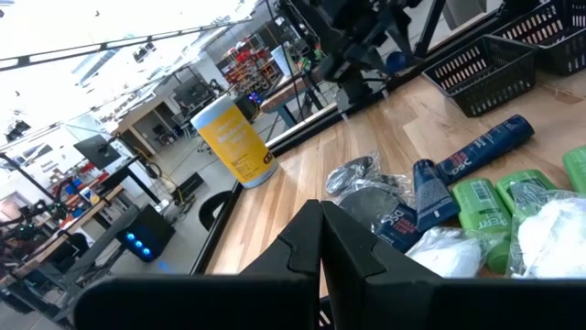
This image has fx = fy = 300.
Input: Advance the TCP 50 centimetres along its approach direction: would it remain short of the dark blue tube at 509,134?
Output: No.
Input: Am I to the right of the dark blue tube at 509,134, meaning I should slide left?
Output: No.
